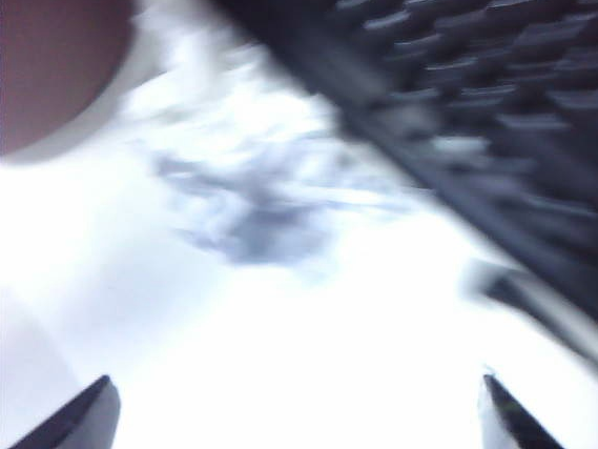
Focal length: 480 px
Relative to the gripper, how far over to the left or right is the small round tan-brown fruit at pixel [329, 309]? no small round tan-brown fruit in this image
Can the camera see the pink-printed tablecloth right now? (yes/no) no
